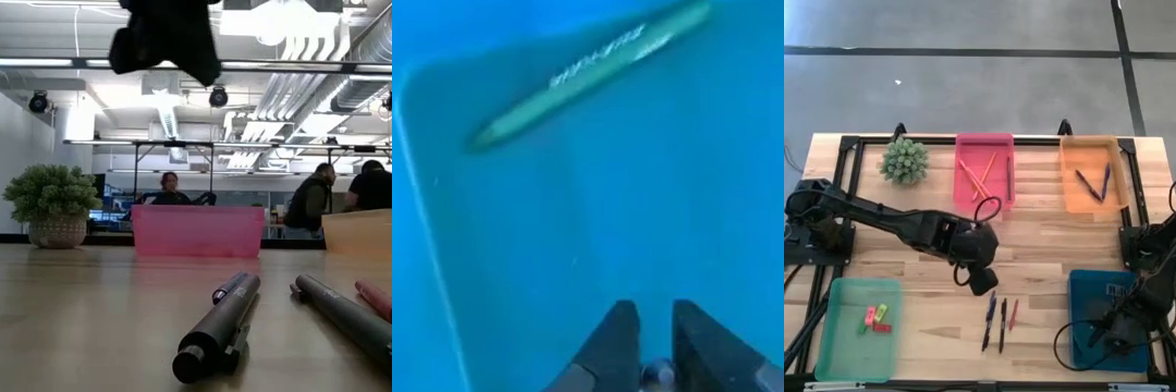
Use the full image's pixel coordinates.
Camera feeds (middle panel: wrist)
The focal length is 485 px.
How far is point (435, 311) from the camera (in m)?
0.181
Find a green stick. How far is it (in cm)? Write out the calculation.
Location: (590, 67)
Endpoints: (473, 141), (708, 1)
Size in pixels = √((708 - 473)² + (141 - 1)²) = 274 px
Real size ≈ 8.4 cm
Depth = focal length × real size / size in pixels = 485 × 8.4 / 274 = 14.9 cm
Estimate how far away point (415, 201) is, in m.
0.173
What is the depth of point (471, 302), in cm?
18.2
